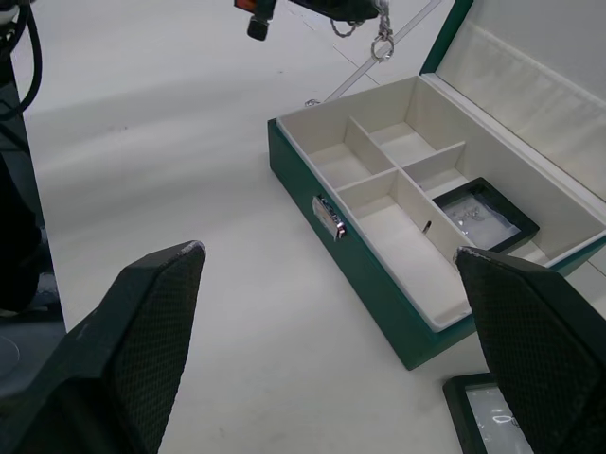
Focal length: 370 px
Pixel <480, 50> sits 12.9 inches from the camera.
Looking through the camera, pixel <210, 397> is about 9.4 inches away.
Weighing pixel <238, 243> against pixel <320, 161> for camera distance, the nearer is pixel <238, 243>.
Pixel <531, 310> sits 2.8 inches from the camera.
Judging by eye, pixel <524, 134> is 12.2 inches from the camera.
